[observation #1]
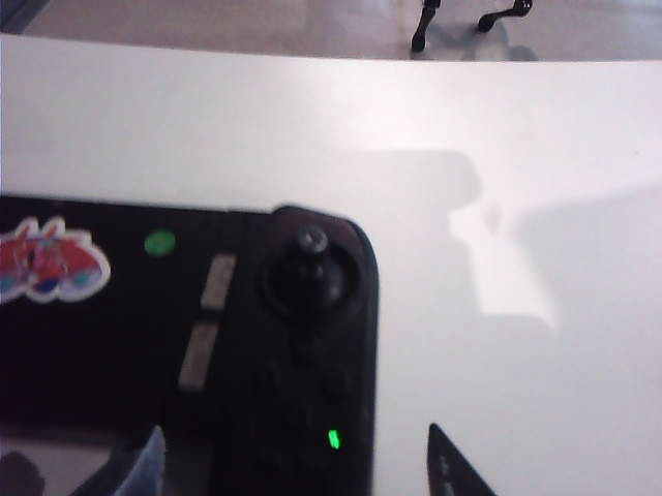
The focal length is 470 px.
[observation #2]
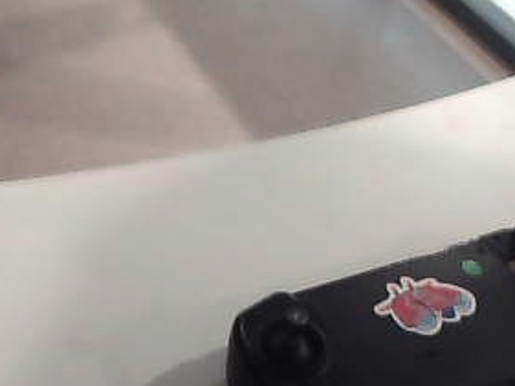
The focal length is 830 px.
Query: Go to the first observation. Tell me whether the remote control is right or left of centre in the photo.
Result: left
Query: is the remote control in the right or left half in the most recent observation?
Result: right
